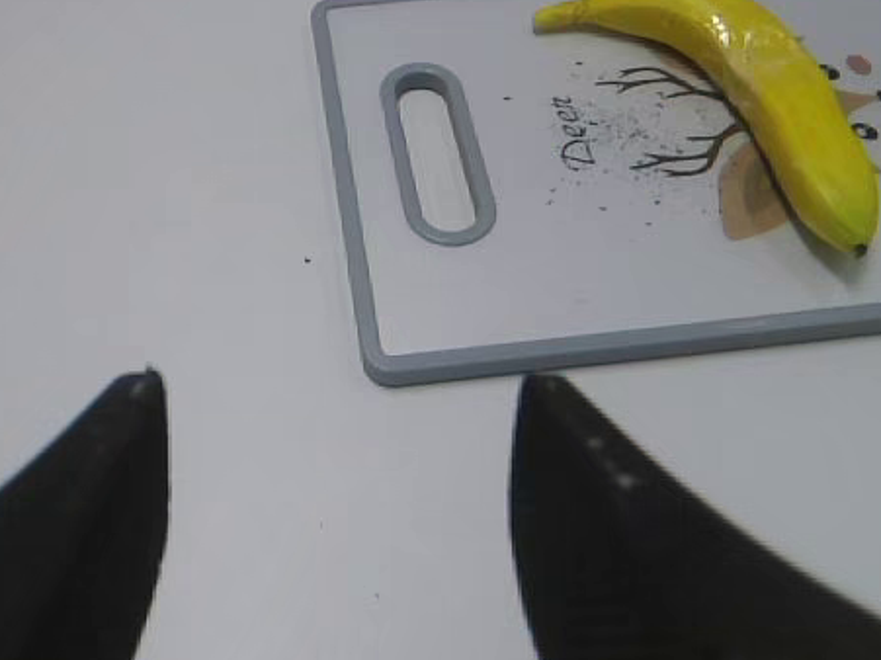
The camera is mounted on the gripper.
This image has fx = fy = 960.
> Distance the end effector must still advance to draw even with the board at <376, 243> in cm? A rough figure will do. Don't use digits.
Twenty-eight centimetres
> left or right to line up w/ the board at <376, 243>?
Right
